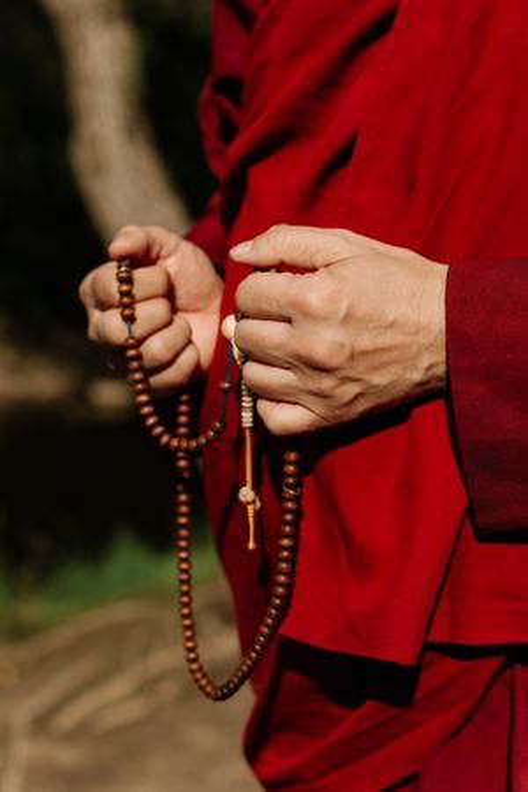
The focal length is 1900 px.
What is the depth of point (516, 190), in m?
0.866
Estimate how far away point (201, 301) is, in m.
1.059
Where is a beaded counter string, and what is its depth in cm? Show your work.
Location: (183, 495)
Edges: (127, 259), (257, 664)
Size in the image = √((257 − 127)² + (664 − 259)²) = 425 px
Physical size ≈ 22.0 cm
Depth = focal length × physical size ÷ size in the image = 1900 × 22.0 ÷ 425 = 98.4 cm
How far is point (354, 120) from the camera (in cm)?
91.2
